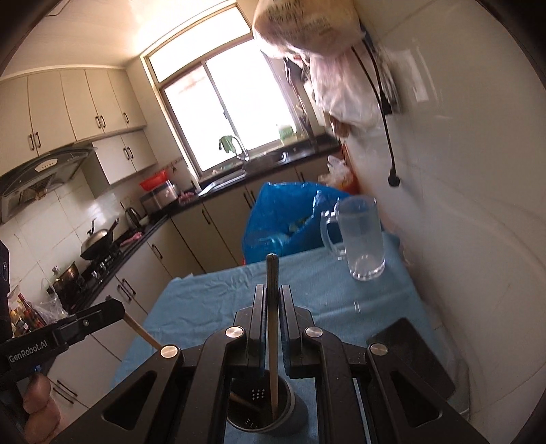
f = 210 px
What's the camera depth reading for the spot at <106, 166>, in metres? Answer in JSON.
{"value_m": 1.28}
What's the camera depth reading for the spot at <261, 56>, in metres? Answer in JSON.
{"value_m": 1.41}
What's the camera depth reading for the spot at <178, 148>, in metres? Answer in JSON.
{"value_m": 1.87}
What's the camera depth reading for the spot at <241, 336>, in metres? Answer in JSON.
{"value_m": 0.08}
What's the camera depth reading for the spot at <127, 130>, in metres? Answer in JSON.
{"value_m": 1.48}
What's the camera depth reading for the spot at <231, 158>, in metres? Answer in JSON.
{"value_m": 2.00}
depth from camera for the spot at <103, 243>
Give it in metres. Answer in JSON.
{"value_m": 1.10}
